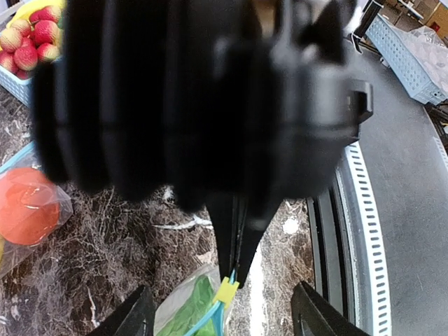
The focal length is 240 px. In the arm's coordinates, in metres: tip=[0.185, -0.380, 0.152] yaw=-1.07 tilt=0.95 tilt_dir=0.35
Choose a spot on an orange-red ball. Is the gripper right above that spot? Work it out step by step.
Orange-red ball: pixel (25, 206)
Spot straight below the gripper: (219, 296)
Error right in the image ≈ -0.152 m
Error up in the image ≈ 0.052 m
Image right, in the arm's axes = (cos(yaw), sin(yaw)) = (cos(-1.07), sin(-1.07)) = (0.480, -0.877)
Image up, in the arm's axes = (-sin(yaw), cos(yaw)) = (0.877, 0.480)
Move = error right · image right + error up · image up = -0.152 · (0.480, -0.877) + 0.052 · (0.877, 0.480) = (-0.027, 0.158) m
Goal = tip + move = (0.185, -0.380) + (-0.027, 0.158) = (0.158, -0.222) m
Distance to move = √((-0.027)² + 0.158²) = 0.160 m
Lined up (within 0.02 m)? 0.160 ≥ 0.02, so no
